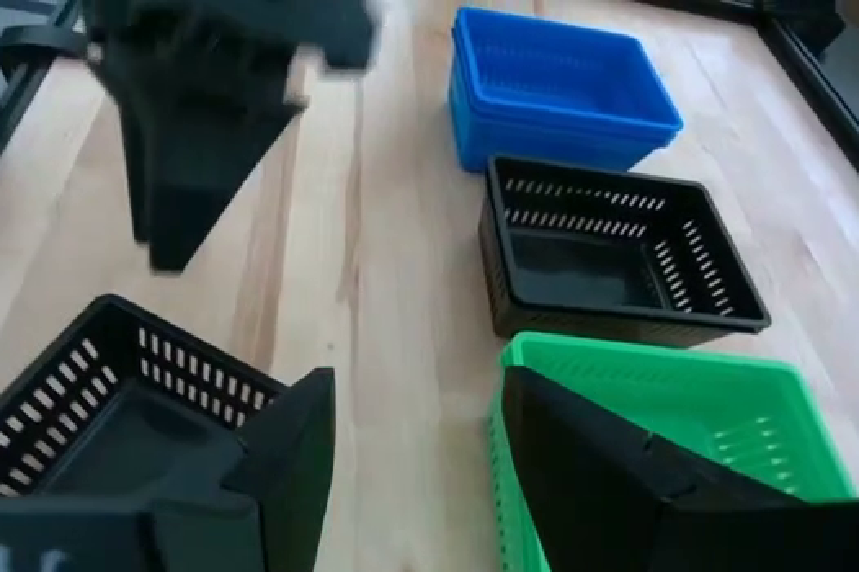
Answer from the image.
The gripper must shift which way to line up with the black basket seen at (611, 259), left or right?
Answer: Right
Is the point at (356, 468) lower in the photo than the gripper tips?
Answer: Yes
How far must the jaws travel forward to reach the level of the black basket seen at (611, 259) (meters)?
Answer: Roughly 0.258 m
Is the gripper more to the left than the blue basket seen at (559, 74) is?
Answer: Yes
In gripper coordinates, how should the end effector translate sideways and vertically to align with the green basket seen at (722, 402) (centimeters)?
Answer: 18.0 cm to the right; 9.4 cm down
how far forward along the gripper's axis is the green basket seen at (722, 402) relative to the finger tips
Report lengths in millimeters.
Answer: Roughly 144 mm
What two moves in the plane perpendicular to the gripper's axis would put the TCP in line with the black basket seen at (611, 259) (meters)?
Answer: 0.164 m to the right; 0.049 m down
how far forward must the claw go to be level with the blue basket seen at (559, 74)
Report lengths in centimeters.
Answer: Roughly 37.6 cm
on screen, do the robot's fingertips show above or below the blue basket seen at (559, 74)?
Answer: Below
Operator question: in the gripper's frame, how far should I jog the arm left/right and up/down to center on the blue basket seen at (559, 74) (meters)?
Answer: 0.153 m to the right; 0.075 m up
